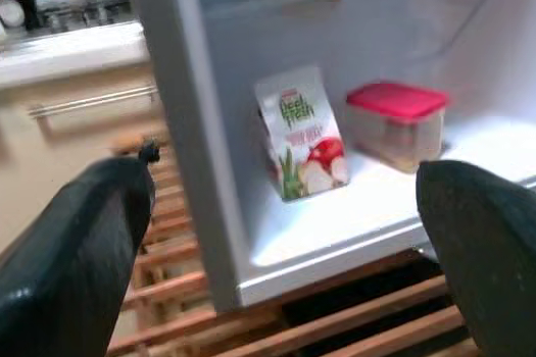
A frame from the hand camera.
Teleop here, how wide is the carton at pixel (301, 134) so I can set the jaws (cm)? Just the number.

7.4

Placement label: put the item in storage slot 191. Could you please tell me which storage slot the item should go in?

Slot 191

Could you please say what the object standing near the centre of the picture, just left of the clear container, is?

It is a white carton with pictures of fruit and green leaves on it.

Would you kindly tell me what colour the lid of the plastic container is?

The lid is pinkish red.

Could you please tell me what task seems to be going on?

Handling items in a fridge

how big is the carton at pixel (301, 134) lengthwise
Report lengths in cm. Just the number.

12.6

